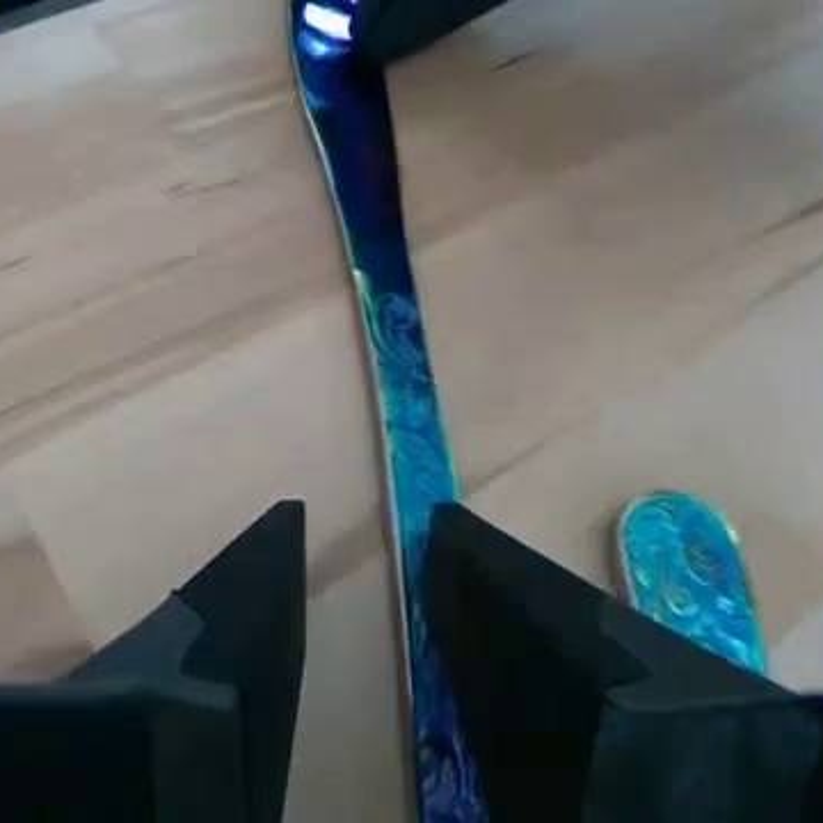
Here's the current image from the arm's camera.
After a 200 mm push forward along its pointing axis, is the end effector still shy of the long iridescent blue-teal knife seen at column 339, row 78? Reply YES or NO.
NO

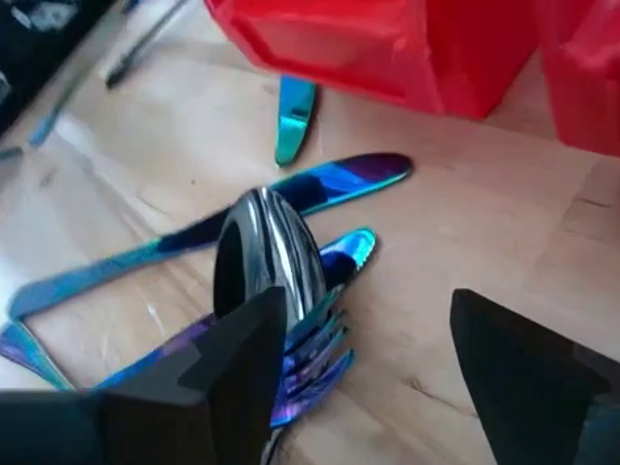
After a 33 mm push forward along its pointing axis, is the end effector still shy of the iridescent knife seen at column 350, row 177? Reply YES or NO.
YES

